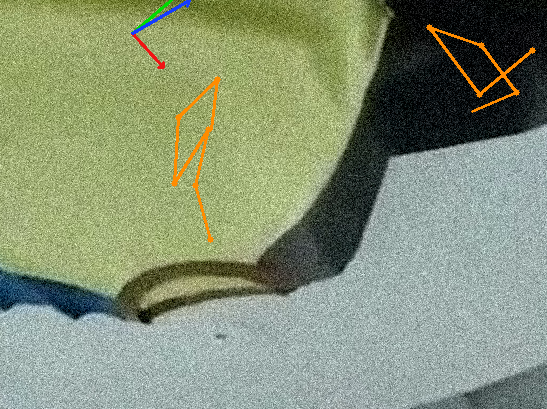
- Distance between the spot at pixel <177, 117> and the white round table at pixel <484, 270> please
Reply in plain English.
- approx 30 cm
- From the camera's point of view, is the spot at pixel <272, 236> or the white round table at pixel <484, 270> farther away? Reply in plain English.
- The white round table at pixel <484, 270> is the farther one.
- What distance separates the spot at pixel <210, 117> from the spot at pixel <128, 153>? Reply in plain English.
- Straight line: 5 cm.
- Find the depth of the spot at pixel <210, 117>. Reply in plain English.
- Looks like 20 cm.
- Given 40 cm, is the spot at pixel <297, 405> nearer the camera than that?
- nope
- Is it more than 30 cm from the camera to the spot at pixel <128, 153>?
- nope
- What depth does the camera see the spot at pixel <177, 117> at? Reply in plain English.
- It's roughly 20 cm from the lens.
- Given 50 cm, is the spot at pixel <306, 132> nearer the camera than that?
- yep
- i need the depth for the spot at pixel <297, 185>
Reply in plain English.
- The depth is 23 cm.
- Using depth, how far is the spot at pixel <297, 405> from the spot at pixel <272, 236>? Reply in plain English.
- Looks like 52 cm.
